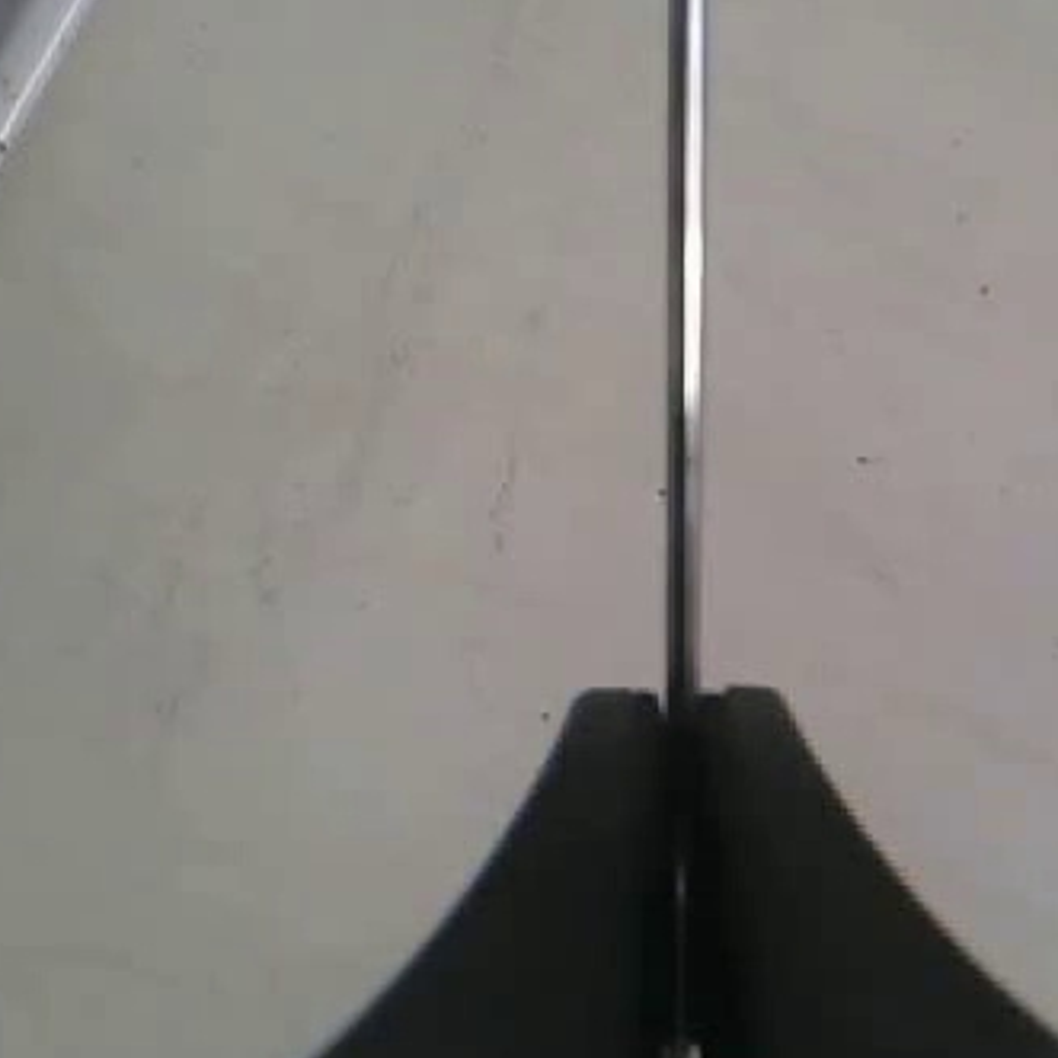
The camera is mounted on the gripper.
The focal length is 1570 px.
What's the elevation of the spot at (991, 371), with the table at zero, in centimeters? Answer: Its height is 0.0 cm.
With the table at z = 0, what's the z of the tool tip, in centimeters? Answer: I'd estimate 8.2 cm.
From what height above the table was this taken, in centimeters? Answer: The camera is at 20.5 cm.
